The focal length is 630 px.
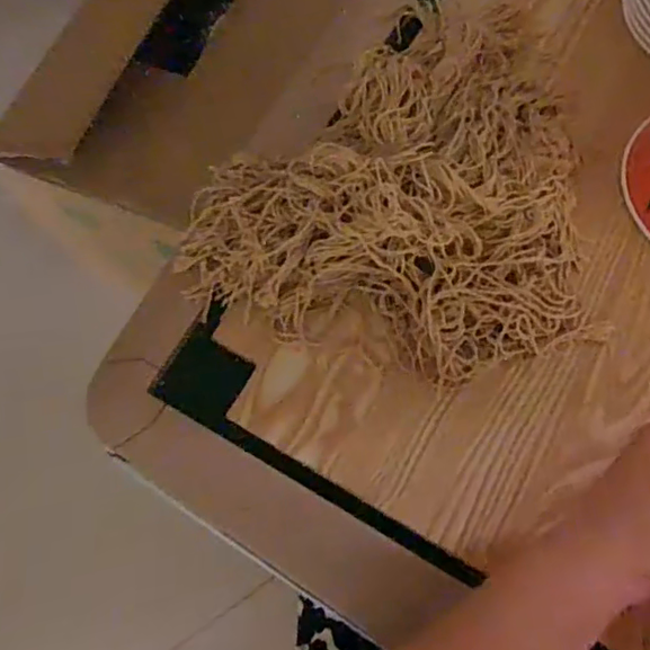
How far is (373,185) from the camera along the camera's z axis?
0.419 m

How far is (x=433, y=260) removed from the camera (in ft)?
1.414

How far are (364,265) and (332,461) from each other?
5.35 inches

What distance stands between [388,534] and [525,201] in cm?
24.5

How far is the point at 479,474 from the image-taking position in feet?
1.403

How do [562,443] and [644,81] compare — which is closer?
[562,443]

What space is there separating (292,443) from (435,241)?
0.170 m

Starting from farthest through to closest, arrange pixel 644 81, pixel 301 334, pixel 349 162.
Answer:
pixel 644 81
pixel 301 334
pixel 349 162

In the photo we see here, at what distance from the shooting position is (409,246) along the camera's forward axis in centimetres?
43.0

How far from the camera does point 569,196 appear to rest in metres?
0.454

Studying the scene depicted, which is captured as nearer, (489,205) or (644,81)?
(489,205)

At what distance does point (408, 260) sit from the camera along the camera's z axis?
433mm

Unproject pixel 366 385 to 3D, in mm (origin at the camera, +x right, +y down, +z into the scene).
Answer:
(30, 42, 449)

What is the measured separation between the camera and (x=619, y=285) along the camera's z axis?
45.7 cm

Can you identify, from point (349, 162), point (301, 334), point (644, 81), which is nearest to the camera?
point (349, 162)

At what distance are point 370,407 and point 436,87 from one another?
25.0 cm

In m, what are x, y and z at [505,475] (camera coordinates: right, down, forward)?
(0.120, 0.100, 0.426)

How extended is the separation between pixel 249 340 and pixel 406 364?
4.48 inches

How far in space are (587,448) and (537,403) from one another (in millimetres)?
44

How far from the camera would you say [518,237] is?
433mm

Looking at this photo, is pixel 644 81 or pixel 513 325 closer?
pixel 513 325

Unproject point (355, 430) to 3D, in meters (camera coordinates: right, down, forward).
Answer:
(0.021, 0.073, 0.443)

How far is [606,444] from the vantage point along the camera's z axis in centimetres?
43.3
